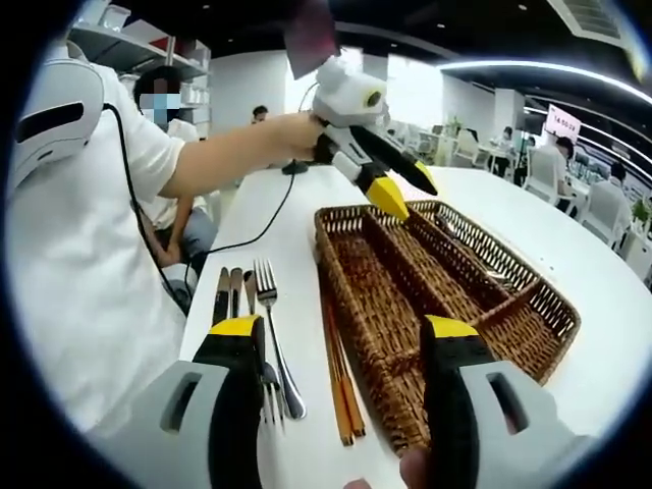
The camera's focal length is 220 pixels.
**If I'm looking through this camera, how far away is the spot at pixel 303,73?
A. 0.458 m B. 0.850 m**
B

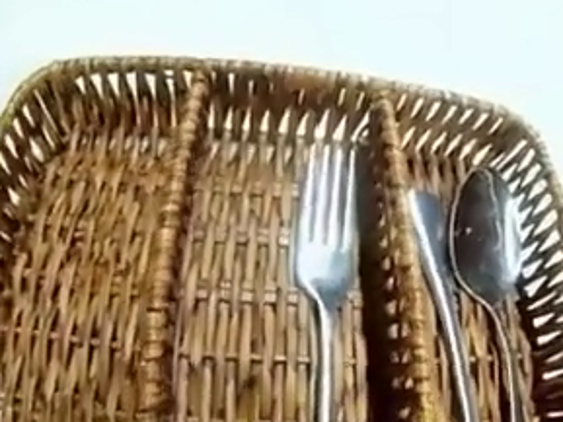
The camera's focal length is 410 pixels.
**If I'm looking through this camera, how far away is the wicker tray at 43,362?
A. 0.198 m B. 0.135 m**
B

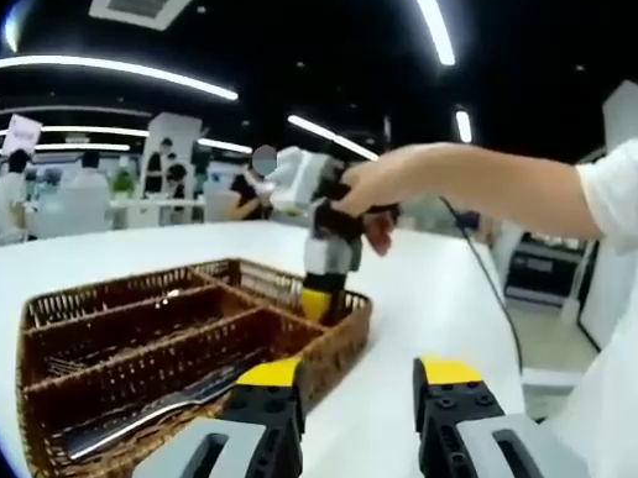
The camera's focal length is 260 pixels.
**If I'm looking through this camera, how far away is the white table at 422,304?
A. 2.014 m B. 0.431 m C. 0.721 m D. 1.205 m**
B

